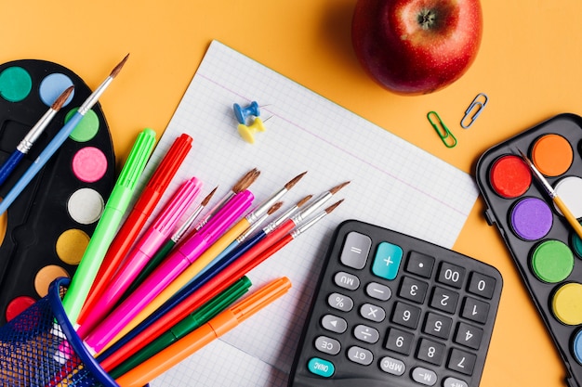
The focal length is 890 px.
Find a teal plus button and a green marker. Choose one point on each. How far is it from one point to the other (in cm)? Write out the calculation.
Teal plus button: at (387, 261), depth ≈ 55.7 cm
Green marker: at (107, 225), depth ≈ 52.5 cm
Offset in the image plane ≈ 17.1 cm
Depth offset = 55.7 - 52.5 = 3.2 cm
Total distance = √(offset in the image plane² + depth offset²) = √(17.1² + 3.2²) = 17.4 cm
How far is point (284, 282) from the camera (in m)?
0.554
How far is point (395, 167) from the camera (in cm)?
57.6
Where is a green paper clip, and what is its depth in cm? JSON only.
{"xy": [442, 130], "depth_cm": 58.2}
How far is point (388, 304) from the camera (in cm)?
55.6
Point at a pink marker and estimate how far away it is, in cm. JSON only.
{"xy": [168, 272], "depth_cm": 53.4}
